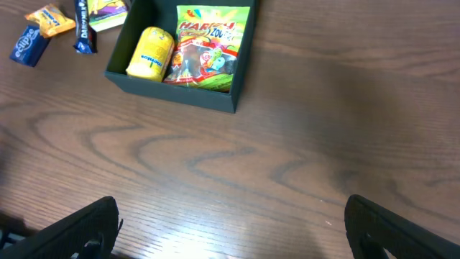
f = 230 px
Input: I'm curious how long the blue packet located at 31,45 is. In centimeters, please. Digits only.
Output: 7
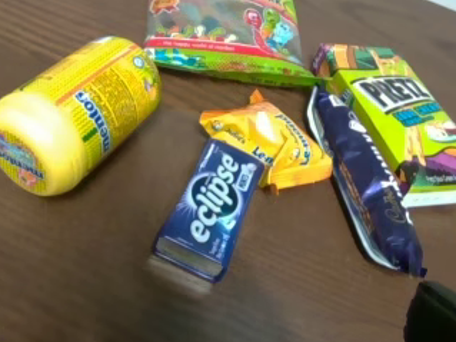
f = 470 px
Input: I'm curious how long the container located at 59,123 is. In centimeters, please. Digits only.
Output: 10
